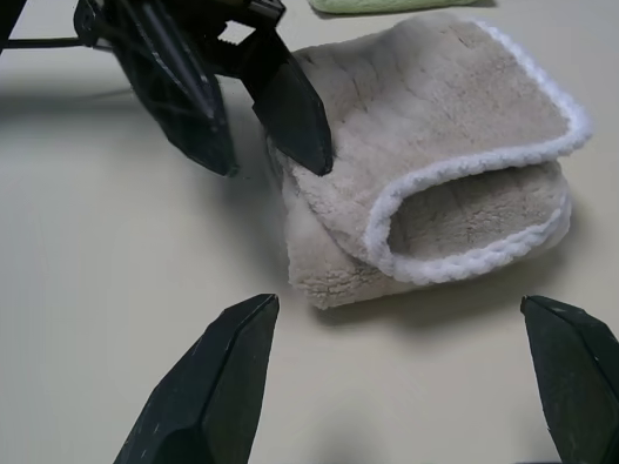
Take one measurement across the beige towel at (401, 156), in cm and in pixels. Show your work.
Real span: about 14.3 cm
Edge pixels: (280, 182), (586, 117)
Span in pixels = sqrt((586 - 280)^2 + (182 - 117)^2) = 313 px
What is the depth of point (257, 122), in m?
0.29
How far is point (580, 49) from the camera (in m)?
0.39
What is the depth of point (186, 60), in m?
0.15
